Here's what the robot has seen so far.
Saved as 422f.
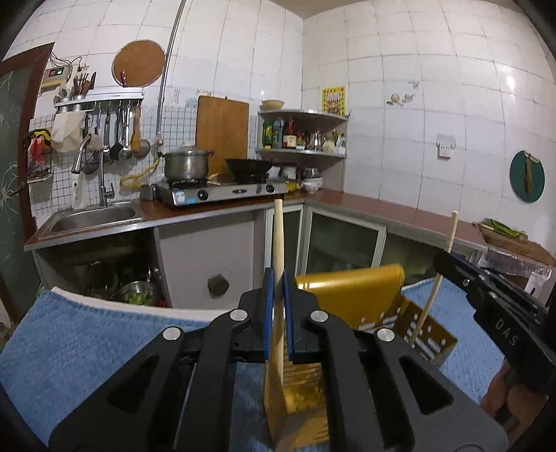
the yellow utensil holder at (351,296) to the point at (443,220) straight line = 1.323 m
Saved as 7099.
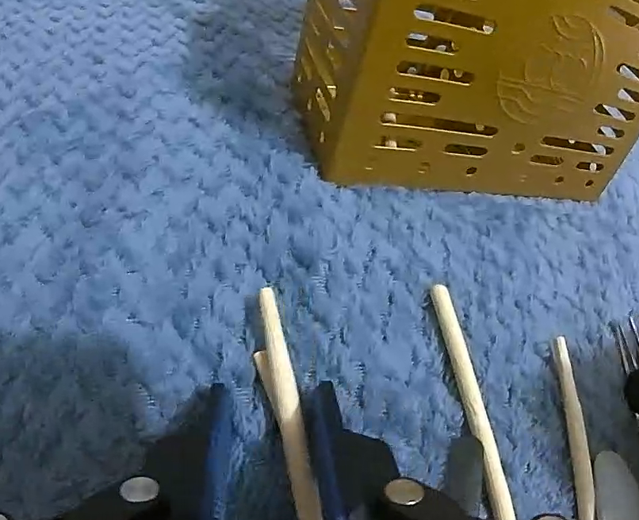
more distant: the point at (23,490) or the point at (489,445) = the point at (489,445)
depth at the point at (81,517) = 0.064 m
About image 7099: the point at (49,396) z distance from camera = 0.112 m
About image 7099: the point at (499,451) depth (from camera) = 0.131 m
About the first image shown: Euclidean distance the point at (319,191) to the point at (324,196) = 0.244 m
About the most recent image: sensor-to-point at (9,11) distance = 0.232 m
